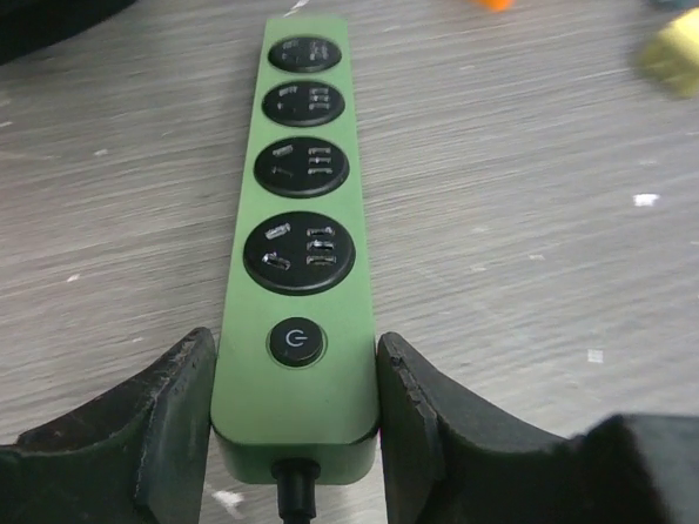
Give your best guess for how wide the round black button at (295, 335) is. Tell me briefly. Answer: The estimated width of the round black button at (295, 335) is 0.015 m.
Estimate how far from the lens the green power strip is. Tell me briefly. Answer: From the viewpoint of this photo, the green power strip is 0.133 m away.
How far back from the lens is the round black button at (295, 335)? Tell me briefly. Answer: Looking through the camera, the round black button at (295, 335) is about 0.141 m away.
